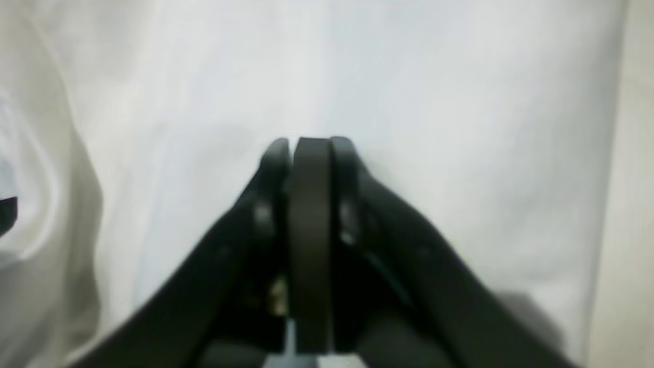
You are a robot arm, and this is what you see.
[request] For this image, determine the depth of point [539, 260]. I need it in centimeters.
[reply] The camera is 13.2 cm from point [539, 260].
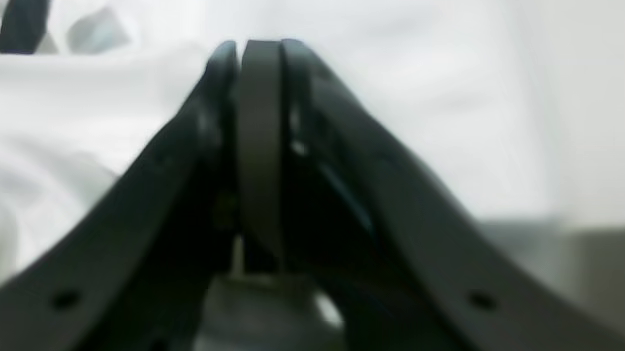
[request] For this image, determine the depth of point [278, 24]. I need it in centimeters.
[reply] The camera is 16.0 cm from point [278, 24].
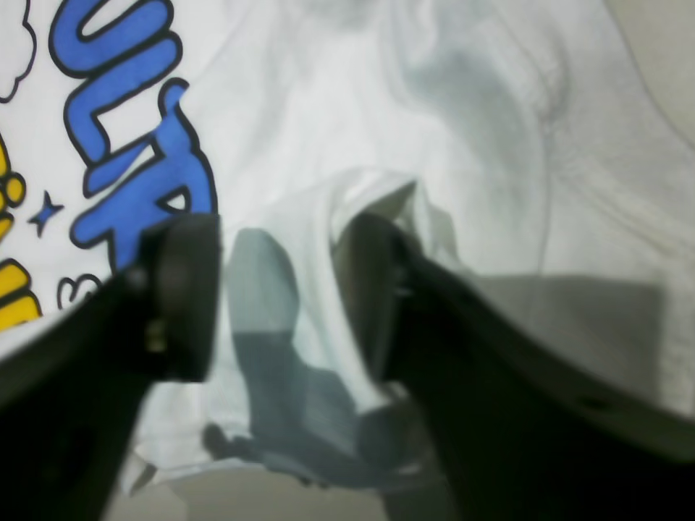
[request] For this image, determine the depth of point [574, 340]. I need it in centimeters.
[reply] The camera is 12.0 cm from point [574, 340].
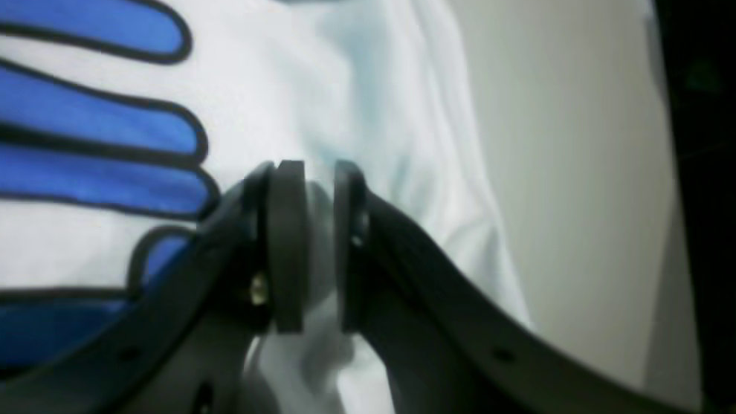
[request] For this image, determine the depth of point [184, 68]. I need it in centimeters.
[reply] The camera is 12.1 cm from point [184, 68].
